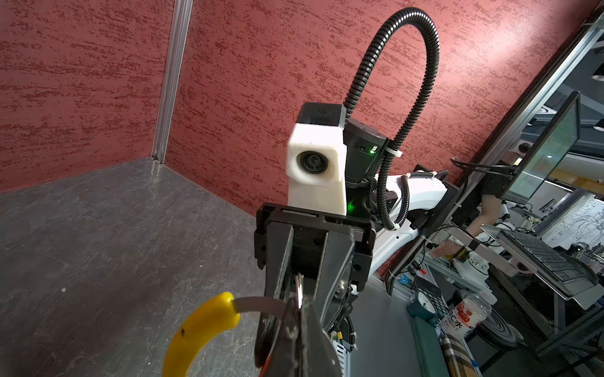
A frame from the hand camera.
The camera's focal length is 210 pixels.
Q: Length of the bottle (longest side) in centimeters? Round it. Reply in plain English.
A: The longest measurement of the bottle is around 14 centimeters.
